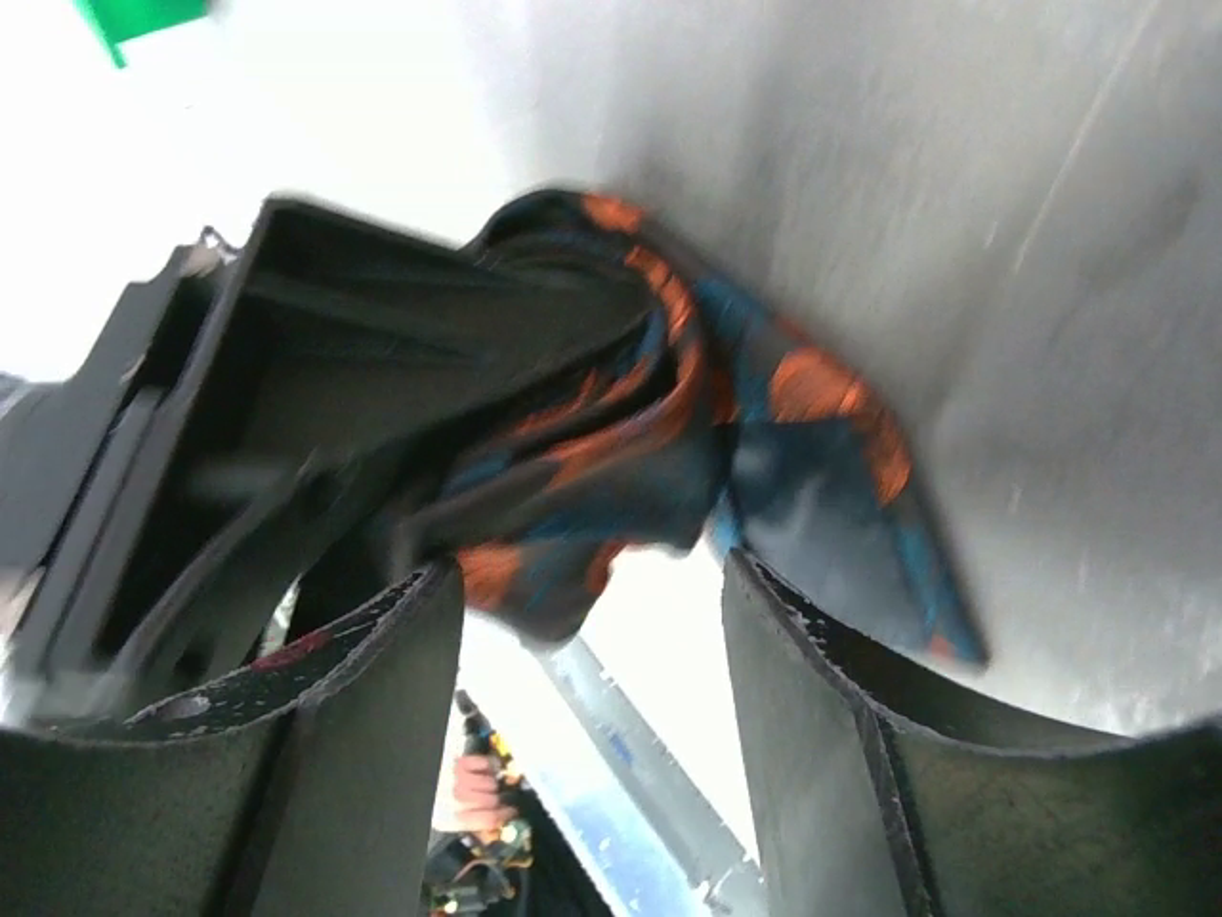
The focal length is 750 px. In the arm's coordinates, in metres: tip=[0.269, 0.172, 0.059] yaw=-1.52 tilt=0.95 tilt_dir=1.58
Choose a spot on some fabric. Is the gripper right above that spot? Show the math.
Fabric: pixel (718, 421)
Spot straight below the gripper: (700, 502)
Offset right in the image ≈ -0.009 m, ignoring height (the point only appears right of the landing spot because of the viewpoint)
Offset up in the image ≈ 0.010 m
Image right, in the arm's axes = (cos(yaw), sin(yaw)) = (cos(-1.52), sin(-1.52)) = (0.051, -0.999)
Image up, in the arm's axes = (-sin(yaw), cos(yaw)) = (0.999, 0.051)
Move = offset right × image right + offset up × image up = -0.009 × (0.051, -0.999) + 0.010 × (0.999, 0.051) = (0.010, 0.010) m
Target = tip + move = (0.269, 0.172) + (0.010, 0.010) = (0.279, 0.182) m
Distance to move = √(0.010² + 0.010²) = 0.014 m
Lined up (within 0.02 m)? 0.014 < 0.02, so yes
